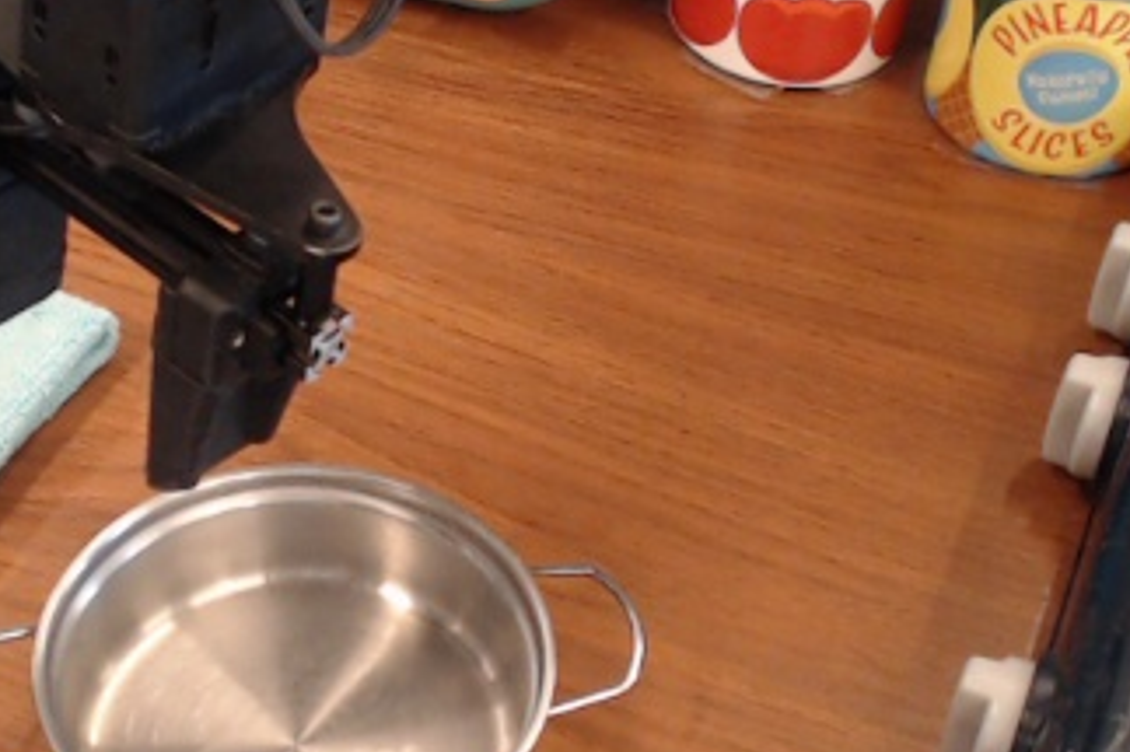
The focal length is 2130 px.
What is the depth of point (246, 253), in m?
0.338
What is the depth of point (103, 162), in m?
0.362
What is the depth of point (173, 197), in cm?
35.8
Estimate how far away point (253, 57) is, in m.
0.348
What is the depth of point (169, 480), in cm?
36.9
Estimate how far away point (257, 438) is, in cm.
38.3
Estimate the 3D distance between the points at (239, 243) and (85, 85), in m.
0.035
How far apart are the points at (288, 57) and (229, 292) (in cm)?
4.5
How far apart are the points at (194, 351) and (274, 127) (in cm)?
3.9
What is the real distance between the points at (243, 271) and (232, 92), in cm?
3.1
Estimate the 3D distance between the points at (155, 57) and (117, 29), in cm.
0.7
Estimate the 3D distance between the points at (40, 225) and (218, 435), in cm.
5.8
